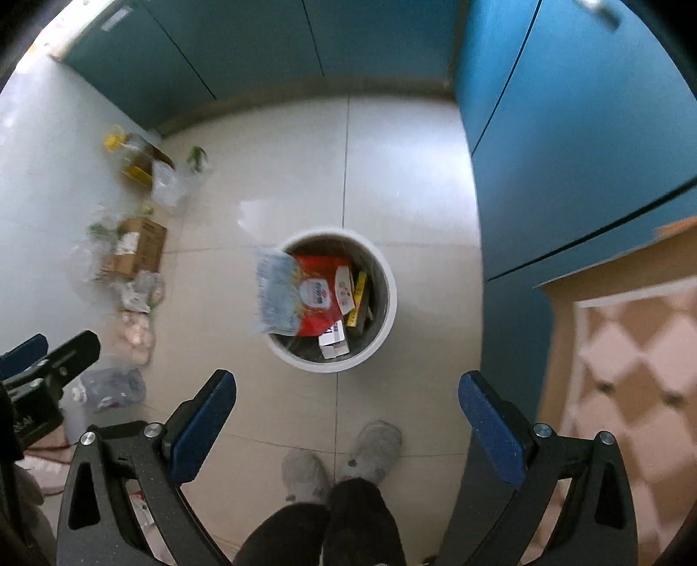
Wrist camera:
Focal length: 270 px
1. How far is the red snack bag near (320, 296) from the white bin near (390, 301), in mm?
~135 millimeters
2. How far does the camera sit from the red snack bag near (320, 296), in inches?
~19.2 inches
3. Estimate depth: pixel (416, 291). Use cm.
~64.8 centimeters
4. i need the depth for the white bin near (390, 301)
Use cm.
~41.8 centimeters
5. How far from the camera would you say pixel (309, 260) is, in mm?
~493 millimeters
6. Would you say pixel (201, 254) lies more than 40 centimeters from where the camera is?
yep
